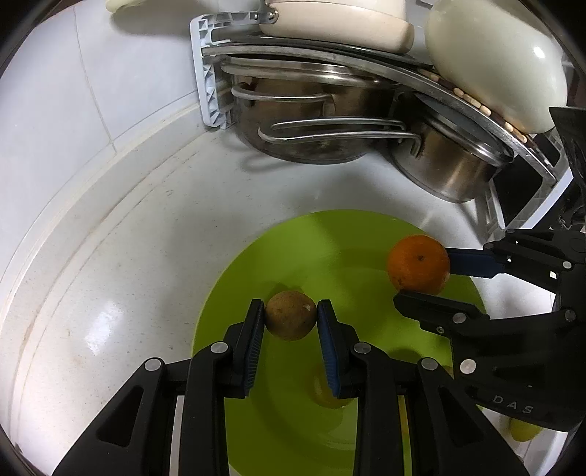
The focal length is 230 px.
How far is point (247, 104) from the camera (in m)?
0.187
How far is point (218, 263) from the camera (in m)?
0.168
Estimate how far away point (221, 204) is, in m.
0.200
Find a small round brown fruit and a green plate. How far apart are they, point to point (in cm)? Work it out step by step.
Small round brown fruit: pixel (292, 314), depth ~ 10.7 cm
Green plate: pixel (326, 255), depth ~ 16.2 cm
Gap in the image plane ~ 3.7 cm
Depth gap = 16.2 - 10.7 = 5.5 cm
Distance = sqrt(gap in the image plane**2 + depth gap**2) = sqrt(3.7**2 + 5.5**2) = 6.6 cm
